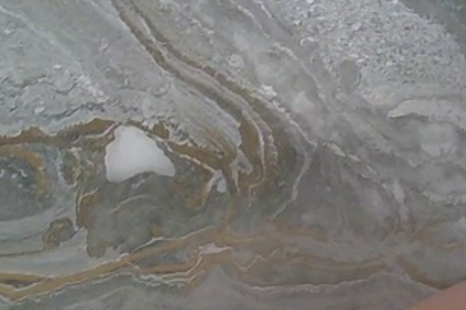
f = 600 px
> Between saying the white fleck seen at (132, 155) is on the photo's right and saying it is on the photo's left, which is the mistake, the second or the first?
The first.
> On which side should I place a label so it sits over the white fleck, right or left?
Left.
